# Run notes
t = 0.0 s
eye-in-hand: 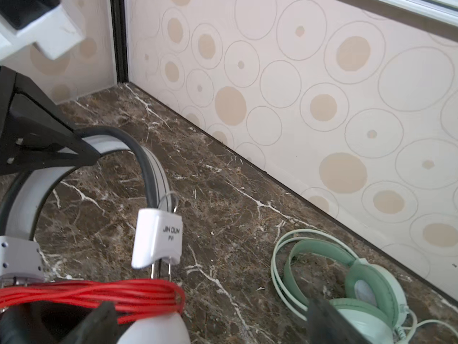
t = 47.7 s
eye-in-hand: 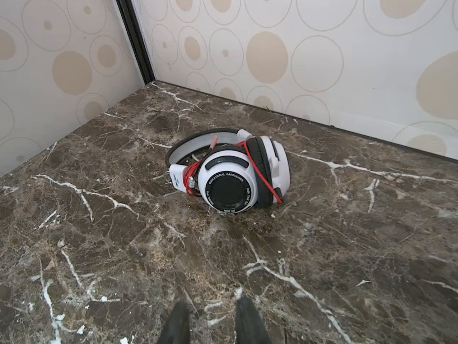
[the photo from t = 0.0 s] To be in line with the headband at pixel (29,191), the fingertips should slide 0.165 m to the left.
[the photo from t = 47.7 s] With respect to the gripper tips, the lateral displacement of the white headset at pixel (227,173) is 0.023 m to the right.
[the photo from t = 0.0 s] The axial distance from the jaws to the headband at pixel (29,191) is 0.129 m.
